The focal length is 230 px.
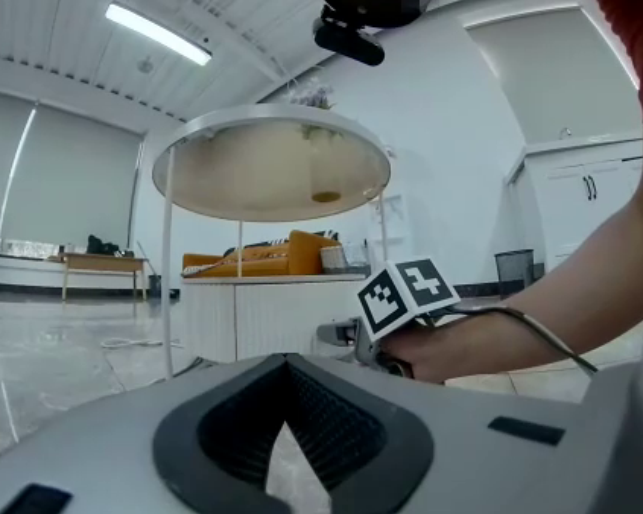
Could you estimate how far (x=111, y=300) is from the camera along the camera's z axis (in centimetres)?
171.4

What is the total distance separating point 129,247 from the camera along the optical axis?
2.508 meters

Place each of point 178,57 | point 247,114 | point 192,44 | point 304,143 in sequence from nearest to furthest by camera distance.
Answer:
point 247,114
point 304,143
point 192,44
point 178,57

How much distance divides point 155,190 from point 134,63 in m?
1.807

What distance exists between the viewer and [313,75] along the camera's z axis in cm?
233.6

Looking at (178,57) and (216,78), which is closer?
(178,57)

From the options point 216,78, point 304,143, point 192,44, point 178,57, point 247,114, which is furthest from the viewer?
point 216,78

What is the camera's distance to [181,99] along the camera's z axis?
2.520 m

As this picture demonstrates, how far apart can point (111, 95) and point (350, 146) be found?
3986mm

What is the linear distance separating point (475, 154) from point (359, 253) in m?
1.224

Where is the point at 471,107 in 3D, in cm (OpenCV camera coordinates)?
(128.5, -118.4, 154.8)

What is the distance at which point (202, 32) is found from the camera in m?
1.606

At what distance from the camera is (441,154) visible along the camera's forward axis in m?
1.695

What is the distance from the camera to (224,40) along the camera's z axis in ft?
5.395

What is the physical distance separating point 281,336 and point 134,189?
3.611 meters

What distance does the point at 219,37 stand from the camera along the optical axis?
5.248 ft

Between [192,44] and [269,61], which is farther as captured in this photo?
[269,61]

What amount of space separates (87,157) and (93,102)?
0.816 metres

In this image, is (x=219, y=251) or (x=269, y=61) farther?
(x=219, y=251)

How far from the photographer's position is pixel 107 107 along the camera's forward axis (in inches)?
77.73

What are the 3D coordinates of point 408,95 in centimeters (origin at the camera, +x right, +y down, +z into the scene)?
(84.7, -145.5, 180.6)

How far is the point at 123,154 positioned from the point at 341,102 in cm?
311.3

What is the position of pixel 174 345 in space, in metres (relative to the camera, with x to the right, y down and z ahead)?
(-0.441, 0.285, 0.596)
